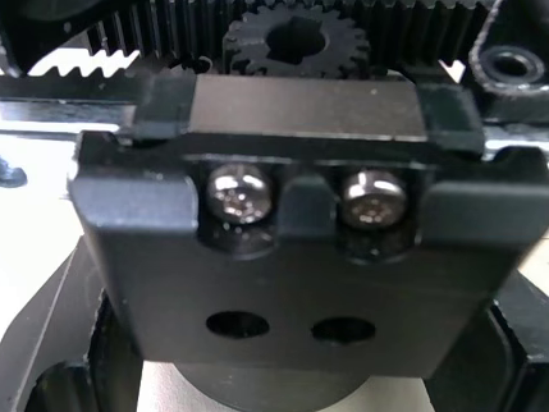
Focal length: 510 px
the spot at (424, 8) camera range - 7 cm
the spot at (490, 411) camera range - 7 cm
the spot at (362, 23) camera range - 7 cm
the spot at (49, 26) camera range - 6 cm
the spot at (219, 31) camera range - 7 cm
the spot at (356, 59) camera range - 6 cm
